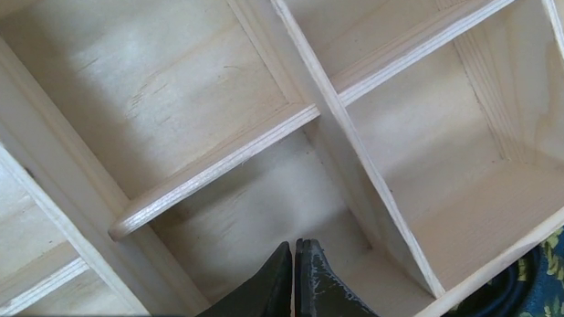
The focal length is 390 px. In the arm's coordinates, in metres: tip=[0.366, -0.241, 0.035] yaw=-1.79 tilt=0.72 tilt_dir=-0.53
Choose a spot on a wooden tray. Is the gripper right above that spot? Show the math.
Wooden tray: pixel (194, 110)
Spot straight below the gripper: (289, 232)
Gap right in the image ≈ -0.037 m
Gap up in the image ≈ 0.052 m
Image right, in the arm's axes = (cos(yaw), sin(yaw)) = (cos(-1.79), sin(-1.79)) = (-0.217, -0.976)
Image up, in the arm's axes = (-sin(yaw), cos(yaw)) = (0.976, -0.217)
Move = gap right × image right + gap up × image up = -0.037 × (-0.217, -0.976) + 0.052 × (0.976, -0.217) = (0.059, 0.025) m
Goal = tip + move = (0.366, -0.241) + (0.059, 0.025) = (0.425, -0.216) m
Length of the move = √(0.059² + 0.025²) = 0.064 m
Lined up (within 0.02 m)? 0.064 ≥ 0.02, so no
